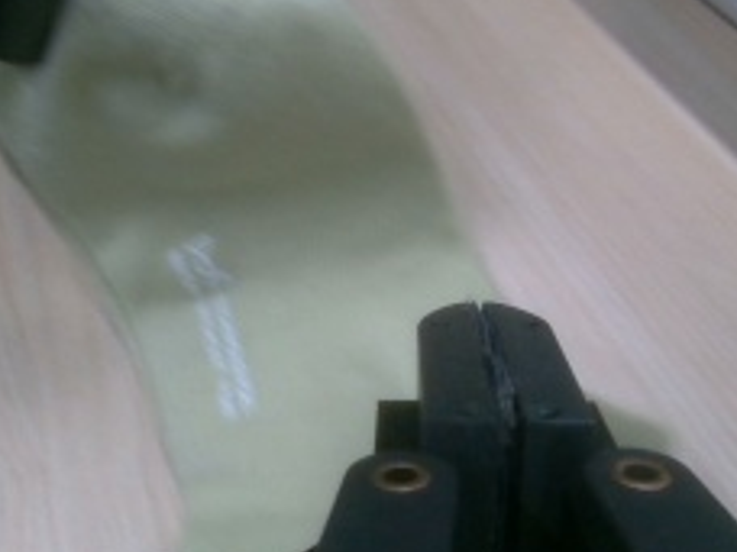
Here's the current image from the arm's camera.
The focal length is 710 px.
Given pixel (628, 485) and pixel (124, 276), return the one closer to the camera.
(a) pixel (124, 276)
(b) pixel (628, 485)
=> b
Depth to pixel (551, 521), please.
(a) 7 centimeters
(b) 3 centimeters
(c) 1 centimeter
(d) 2 centimeters
=> a
What's the depth to pixel (263, 508)?
(a) 23 centimeters
(b) 13 centimeters
=> b
Tell me if pixel (405, 363) is beyond 9 centimeters from the camera.
(a) Yes
(b) No
=> a
is the camera less than 27 centimeters away from pixel (1, 492)
(a) Yes
(b) No
=> a
depth of pixel (357, 363)
(a) 15 centimeters
(b) 22 centimeters
=> a
Tell me how far it is between pixel (263, 508) and pixel (551, 521).
(a) 4 centimeters
(b) 7 centimeters
=> b
